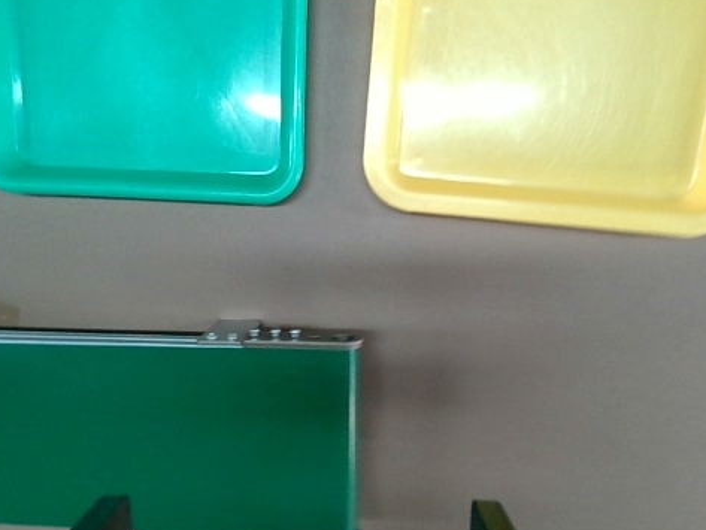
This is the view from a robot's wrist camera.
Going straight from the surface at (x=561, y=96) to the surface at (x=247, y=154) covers 23 centimetres.
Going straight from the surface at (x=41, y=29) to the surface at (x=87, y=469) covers 33 centimetres.
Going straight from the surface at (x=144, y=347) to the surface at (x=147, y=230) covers 10 centimetres.
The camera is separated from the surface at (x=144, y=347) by 40 centimetres.
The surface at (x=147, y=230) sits 46 centimetres from the camera.
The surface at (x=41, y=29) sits 44 centimetres from the camera.
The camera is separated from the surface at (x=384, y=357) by 46 centimetres.
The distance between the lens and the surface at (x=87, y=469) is 42 centimetres.
